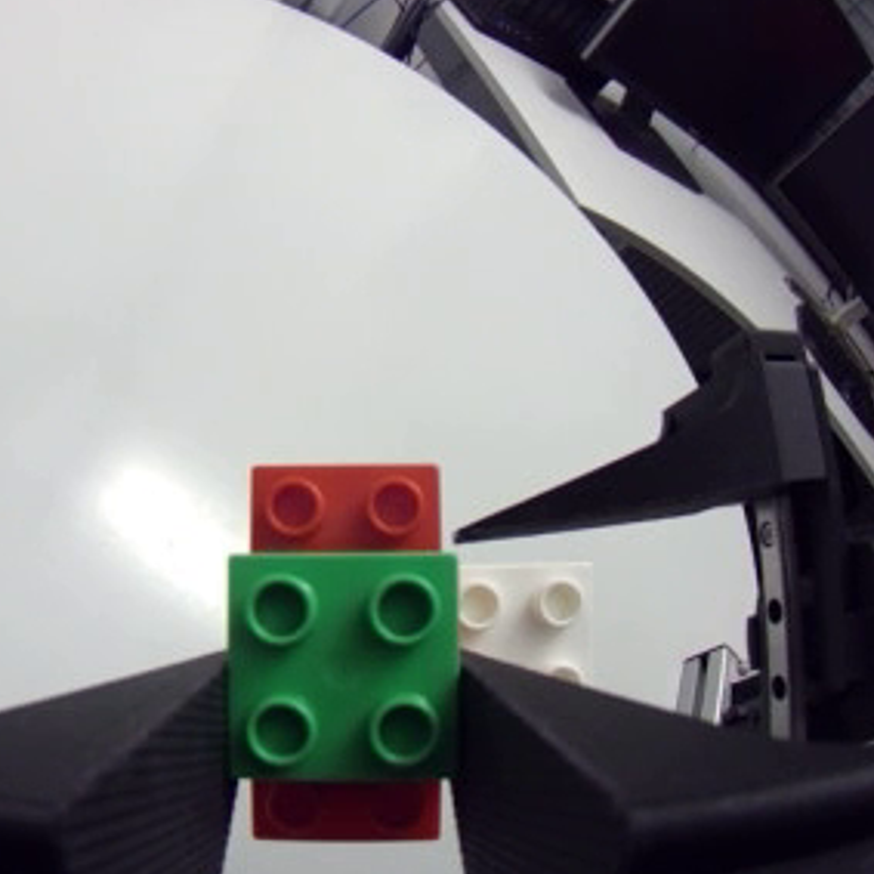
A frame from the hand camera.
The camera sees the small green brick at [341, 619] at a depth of 0.098 m.
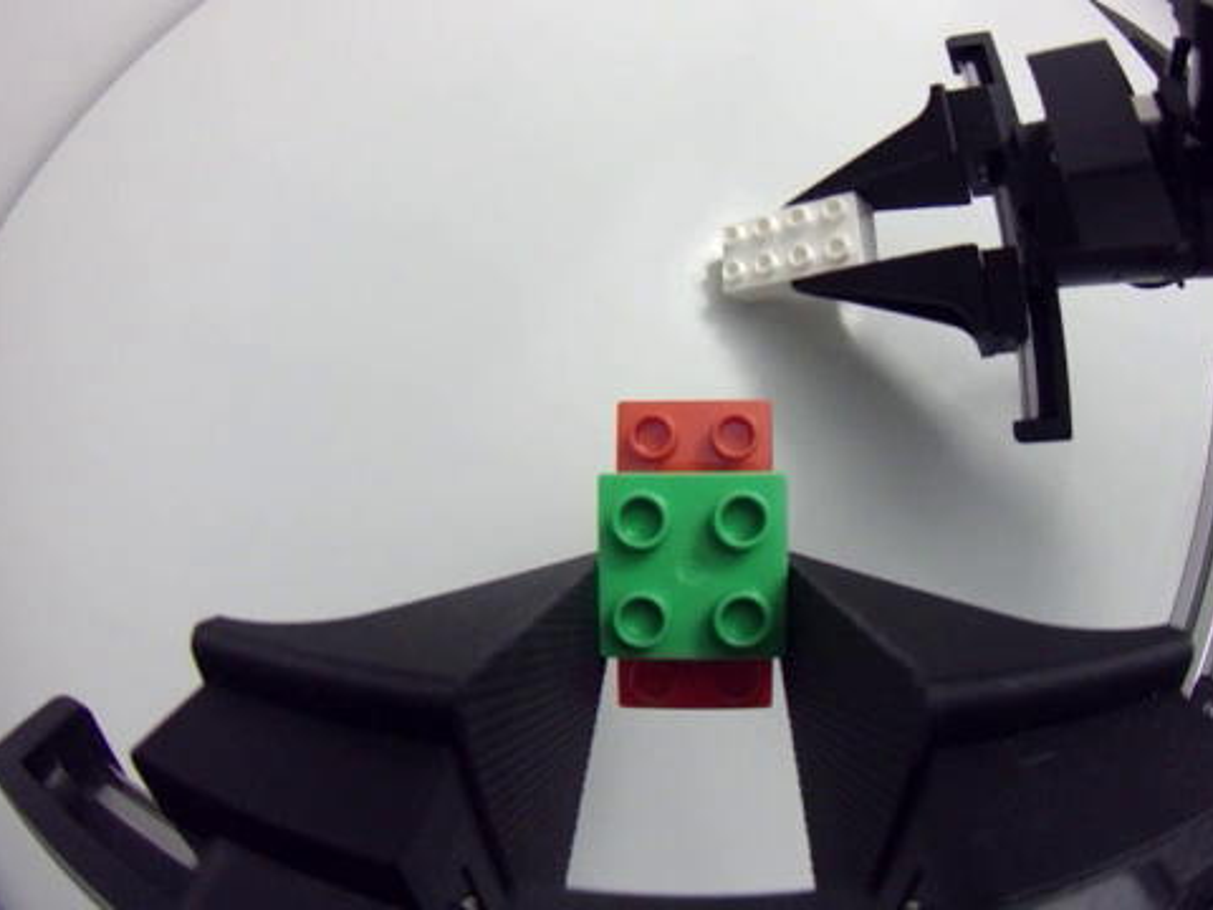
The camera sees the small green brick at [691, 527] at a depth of 0.098 m.
